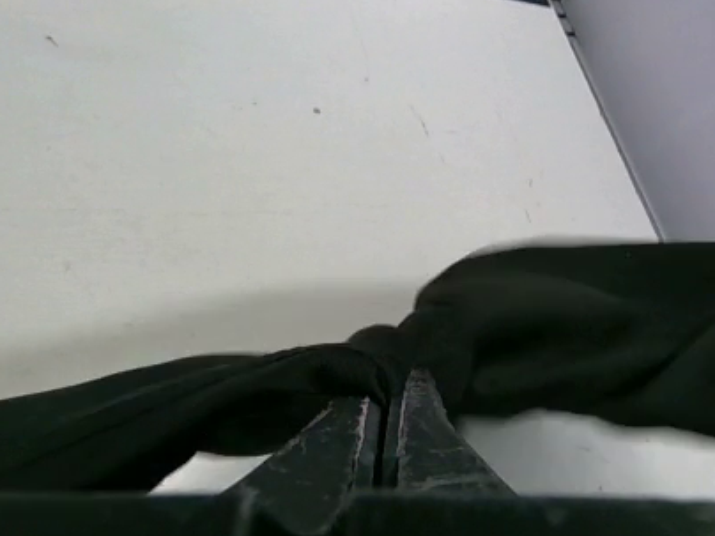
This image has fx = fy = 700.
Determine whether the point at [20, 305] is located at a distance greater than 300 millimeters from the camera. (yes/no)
Yes
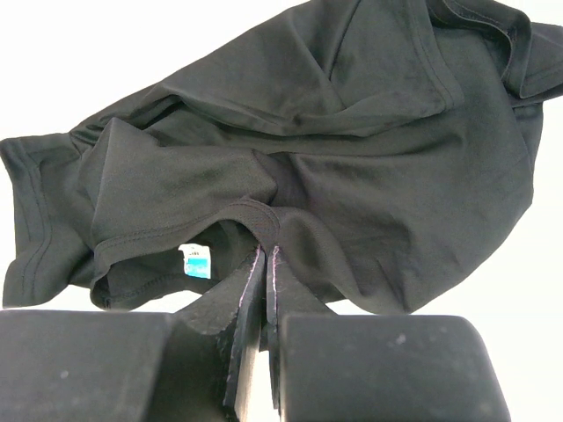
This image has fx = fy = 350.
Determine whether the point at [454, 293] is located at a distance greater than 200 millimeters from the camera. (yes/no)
Yes
